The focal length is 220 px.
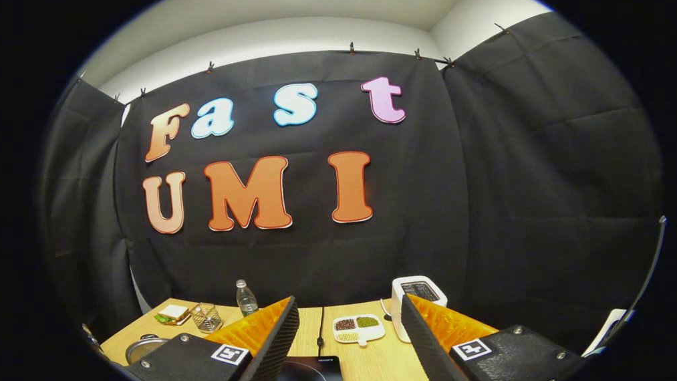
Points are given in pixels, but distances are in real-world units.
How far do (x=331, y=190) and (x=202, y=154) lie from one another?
56.1 centimetres

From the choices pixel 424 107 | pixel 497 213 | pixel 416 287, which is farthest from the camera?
pixel 424 107

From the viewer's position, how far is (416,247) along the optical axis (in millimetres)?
785

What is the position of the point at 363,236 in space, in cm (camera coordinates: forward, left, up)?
(78.0, -9.5, -19.4)

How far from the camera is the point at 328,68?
0.825 meters

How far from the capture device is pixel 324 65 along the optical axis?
825 millimetres

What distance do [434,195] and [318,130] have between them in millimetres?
543

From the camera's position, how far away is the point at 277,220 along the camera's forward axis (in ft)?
2.459

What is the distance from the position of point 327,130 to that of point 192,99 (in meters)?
0.686

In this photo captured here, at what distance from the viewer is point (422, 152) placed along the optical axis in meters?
0.819

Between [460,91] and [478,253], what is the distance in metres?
0.859

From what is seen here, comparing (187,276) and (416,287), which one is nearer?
(416,287)

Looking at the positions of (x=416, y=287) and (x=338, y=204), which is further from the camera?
(x=338, y=204)

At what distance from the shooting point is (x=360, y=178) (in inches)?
31.22

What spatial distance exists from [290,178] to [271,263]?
0.368m

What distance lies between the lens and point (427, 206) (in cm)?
79.8

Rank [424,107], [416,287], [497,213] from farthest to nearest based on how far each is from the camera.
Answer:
[424,107]
[497,213]
[416,287]

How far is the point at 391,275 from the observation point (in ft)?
2.553

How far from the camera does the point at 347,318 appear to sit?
556mm

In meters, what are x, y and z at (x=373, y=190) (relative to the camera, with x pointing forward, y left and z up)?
(0.795, -0.133, -0.001)

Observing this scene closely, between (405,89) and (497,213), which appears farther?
(405,89)

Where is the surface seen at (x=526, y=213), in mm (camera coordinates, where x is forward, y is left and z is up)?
(533, -666, -76)

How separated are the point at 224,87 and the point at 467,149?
114.0 centimetres
